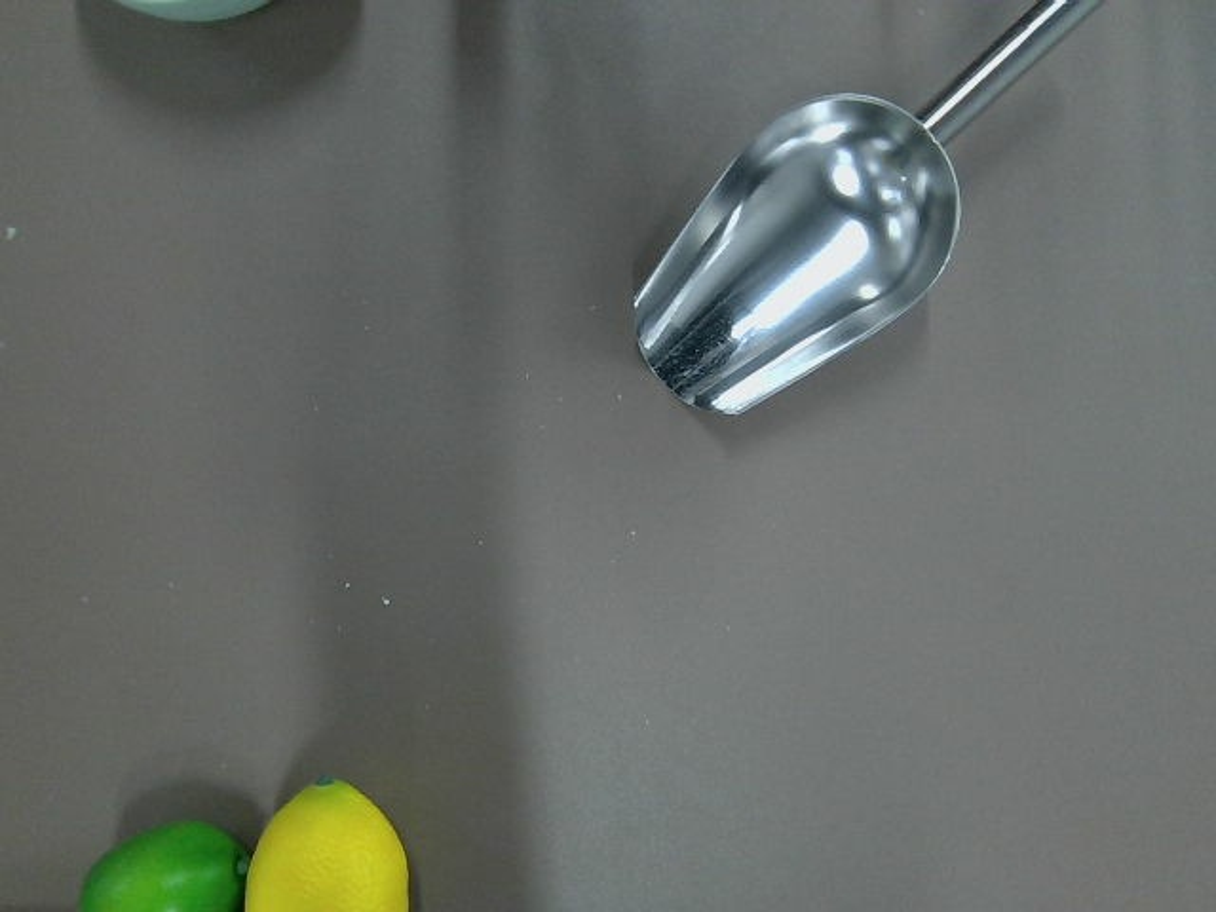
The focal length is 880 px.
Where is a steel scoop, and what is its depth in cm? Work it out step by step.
Position in the image: (798, 257)
Edge pixels: (799, 109), (946, 257)
Size in pixels = √((946 − 799)² + (257 − 109)²) = 209 px
Actual size ≈ 8.7 cm
Depth = focal length × actual size ÷ size in pixels = 880 × 8.7 ÷ 209 = 36.6 cm
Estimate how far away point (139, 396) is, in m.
0.41
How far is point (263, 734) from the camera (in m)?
0.41
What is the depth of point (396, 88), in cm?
40.6
